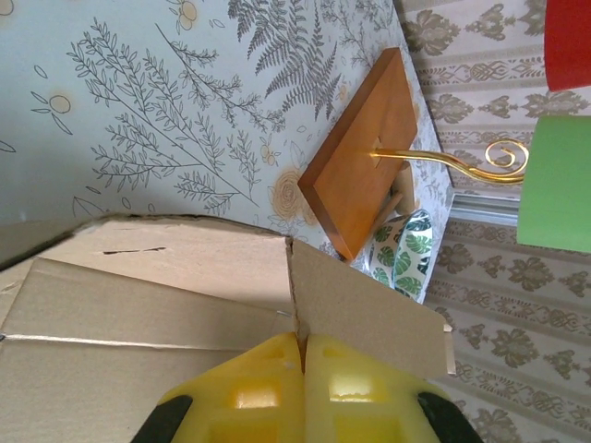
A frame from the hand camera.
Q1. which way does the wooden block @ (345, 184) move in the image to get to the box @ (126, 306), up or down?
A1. down

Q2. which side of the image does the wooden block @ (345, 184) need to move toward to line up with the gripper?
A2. left

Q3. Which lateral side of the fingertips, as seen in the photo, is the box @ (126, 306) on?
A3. left

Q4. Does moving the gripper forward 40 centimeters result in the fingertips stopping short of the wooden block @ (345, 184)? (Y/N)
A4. N

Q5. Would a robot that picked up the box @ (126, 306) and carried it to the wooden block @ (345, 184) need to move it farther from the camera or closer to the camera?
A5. farther

